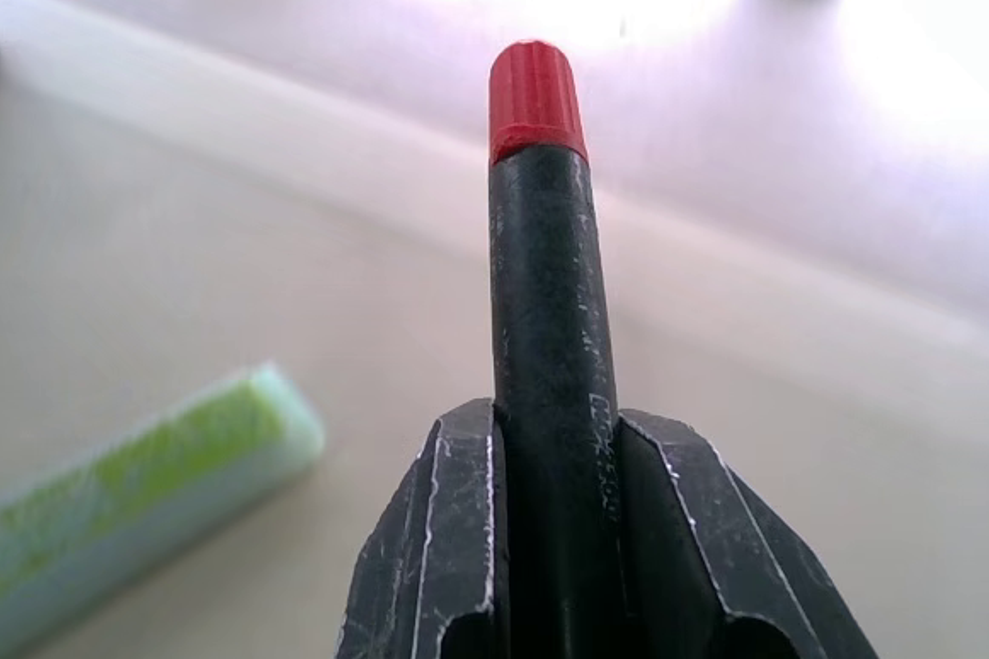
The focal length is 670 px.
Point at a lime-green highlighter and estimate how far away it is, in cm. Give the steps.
Position in the image: (58, 544)
Opposite edges: (83, 458), (151, 564)
Size in pixels = sqrt((151 - 83)^2 + (564 - 458)^2) = 126 px
Physical size ≈ 2.6 cm
Depth = focal length * physical size / size in pixels = 670 * 2.6 / 126 = 13.8 cm
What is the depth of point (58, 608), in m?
0.130
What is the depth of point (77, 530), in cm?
13.1
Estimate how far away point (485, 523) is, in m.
0.063
